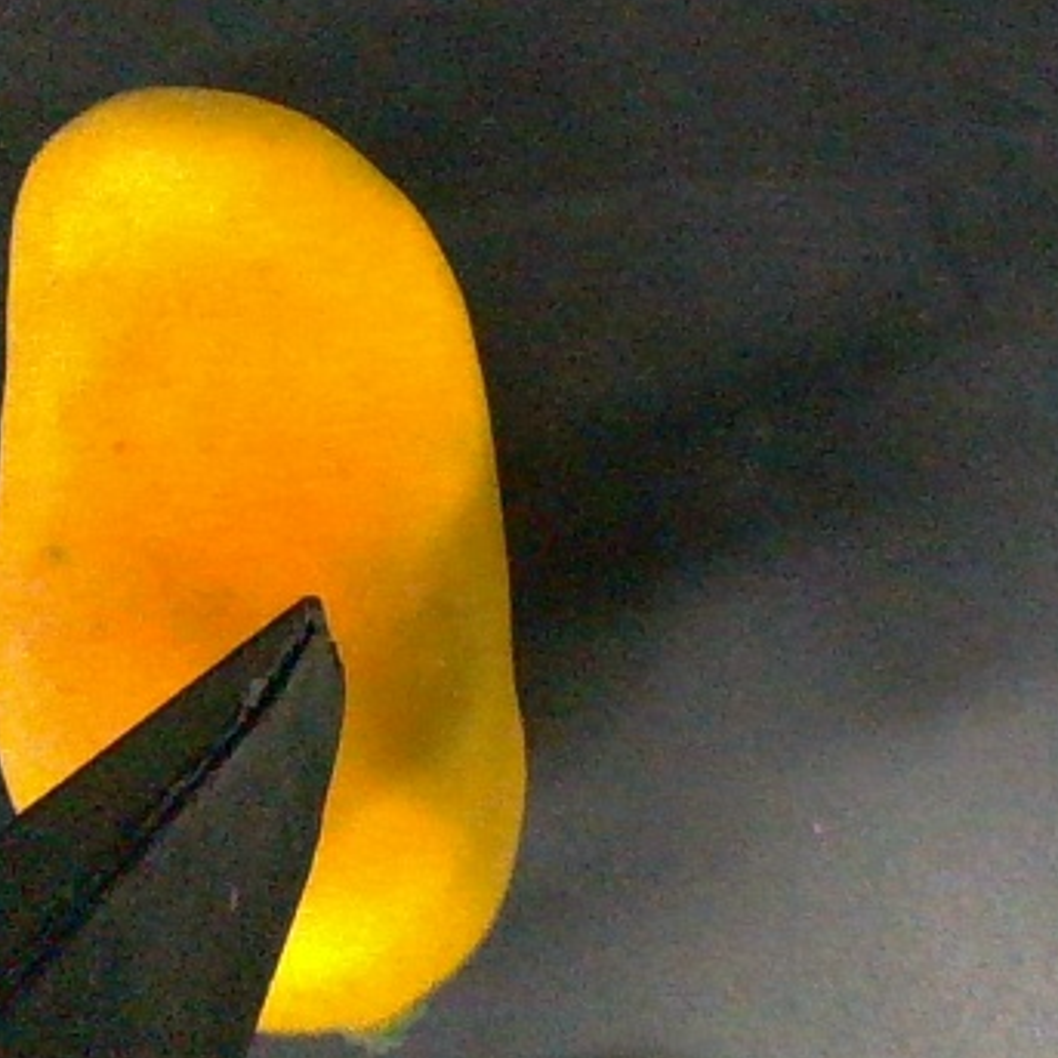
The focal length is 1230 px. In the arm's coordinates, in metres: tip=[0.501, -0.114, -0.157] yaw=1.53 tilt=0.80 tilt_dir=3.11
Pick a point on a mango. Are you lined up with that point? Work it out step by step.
Mango: pixel (232, 525)
Going straight down, the gripper lands at: (766, 659)
Gap right in the picture ≈ -0.060 m
Gap up in the picture ≈ 0.012 m
Picture right, in the arm's axes = (cos(yaw), sin(yaw)) = (cos(1.53), sin(1.53)) = (0.041, 0.999)
Picture up, in the arm's axes = (-sin(yaw), cos(yaw)) = (-0.999, 0.041)
Move = gap right * picture right + gap up * picture up = -0.060 * (0.041, 0.999) + 0.012 * (-0.999, 0.041) = (-0.014, -0.059) m
Goal = tip + move = (0.501, -0.114) + (-0.014, -0.059) = (0.487, -0.173) m
Length of the move = sqrt((-0.014)^2 + (-0.059)^2) = 0.061 m
Lined up (within 0.02 m)? 0.061 >= 0.02, so no
